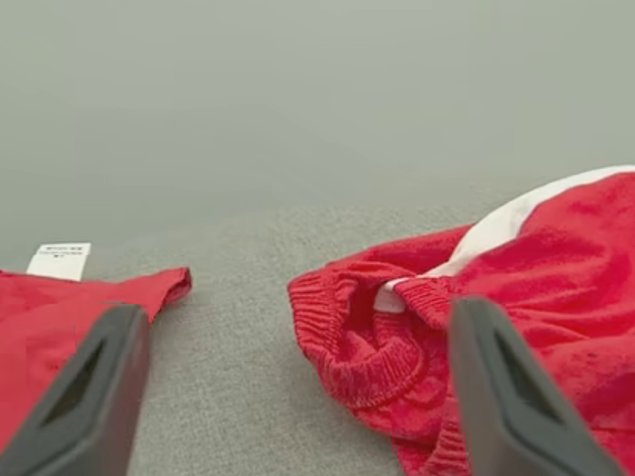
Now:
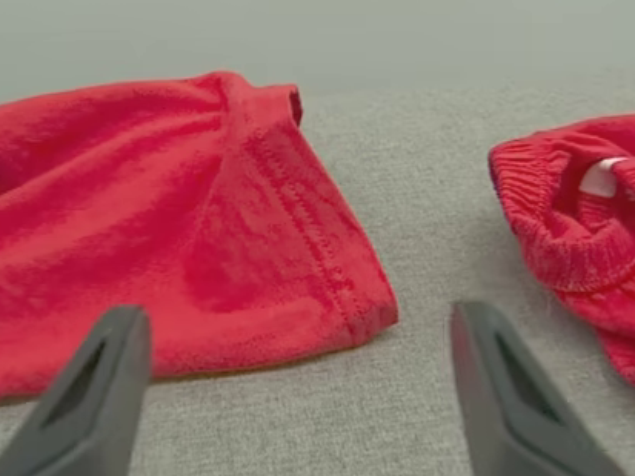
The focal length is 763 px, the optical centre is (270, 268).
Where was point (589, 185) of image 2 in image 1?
[381, 303]
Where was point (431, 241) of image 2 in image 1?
[249, 369]
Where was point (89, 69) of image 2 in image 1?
out of view
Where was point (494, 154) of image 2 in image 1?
[291, 287]
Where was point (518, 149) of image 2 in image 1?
[309, 282]
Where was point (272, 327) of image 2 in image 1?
hidden
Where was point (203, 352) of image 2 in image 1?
out of view
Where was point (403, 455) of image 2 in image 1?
out of view
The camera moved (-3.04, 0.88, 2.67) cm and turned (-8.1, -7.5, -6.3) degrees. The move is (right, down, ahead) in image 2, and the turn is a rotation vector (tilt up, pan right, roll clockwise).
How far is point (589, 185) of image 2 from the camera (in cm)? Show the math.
Match in image 1: (381, 303)
Lens distortion: small
With the camera's turn undone = (381, 303) rotated by (8.1, 7.5, 6.3) degrees = (487, 212)
Parallax in x = 487 − 589 = -102 px
Pixels from centre = 487 − 270 = 217 px
Depth = (focal length × move right − pixels from centre × move ahead) ÷ parallax = (763 × (-3.04) − 217 × 2.67) ÷ (-102) = (-2319.52 − 579.39) ÷ (-102) = -2898.91 ÷ (-102) = 28.4 cm
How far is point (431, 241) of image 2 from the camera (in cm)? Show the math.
Match in image 1: (249, 369)
Lens distortion: small
With the camera's turn undone = (249, 369) rotated by (8.1, 7.5, 6.3) degrees = (344, 263)
Parallax in x = 344 − 431 = -87 px
Pixels from centre = 344 − 270 = 74 px
Depth = (focal length × move right − pixels from centre × move ahead) ÷ parallax = (763 × (-3.04) − 74 × 2.67) ÷ (-87) = (-2319.52 − 197.58) ÷ (-87) = -2517.1 ÷ (-87) = 28.9 cm
